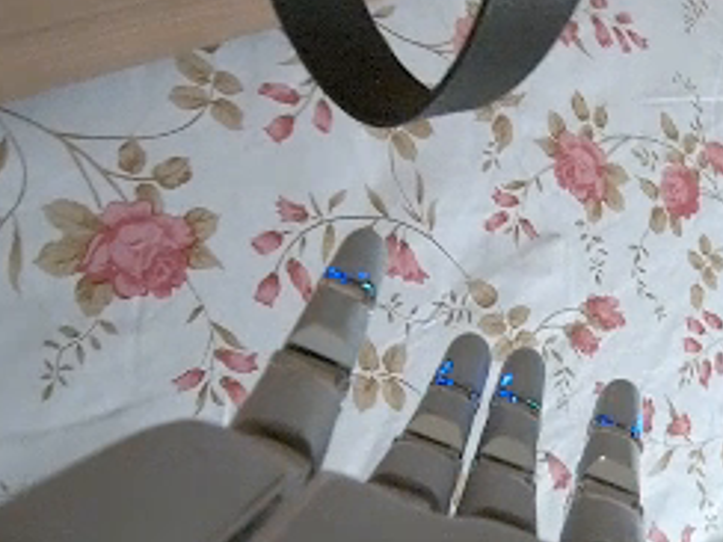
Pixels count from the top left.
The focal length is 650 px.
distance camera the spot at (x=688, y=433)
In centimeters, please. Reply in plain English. 50.5cm.
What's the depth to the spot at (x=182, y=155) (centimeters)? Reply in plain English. About 45.2cm.
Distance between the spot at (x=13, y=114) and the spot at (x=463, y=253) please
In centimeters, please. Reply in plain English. Roughly 27.6cm.
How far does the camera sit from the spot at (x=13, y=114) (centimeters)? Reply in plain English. Depth: 43.2cm.
